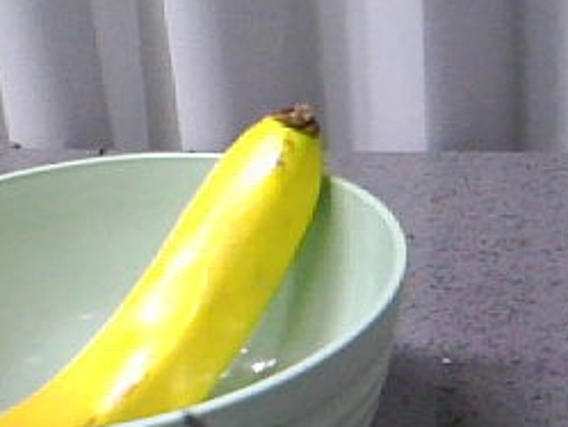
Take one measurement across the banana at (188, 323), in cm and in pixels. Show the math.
Physical size ~ 4.3 cm
Opposite edges: (140, 277), (231, 363)
Size in pixels = sqrt((231 - 140)**2 + (363 - 277)**2) = 125 px
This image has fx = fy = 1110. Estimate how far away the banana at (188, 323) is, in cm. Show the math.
Depth = focal length * physical size / size in pixels = 1110 * 4.3 / 125 = 38.2 cm
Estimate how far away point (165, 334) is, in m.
0.372
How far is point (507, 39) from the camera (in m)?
0.670
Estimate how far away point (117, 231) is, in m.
0.434
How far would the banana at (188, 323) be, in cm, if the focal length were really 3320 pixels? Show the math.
Depth = focal length * physical size / size in pixels = 3320 * 4.3 / 125 = 114.2 cm
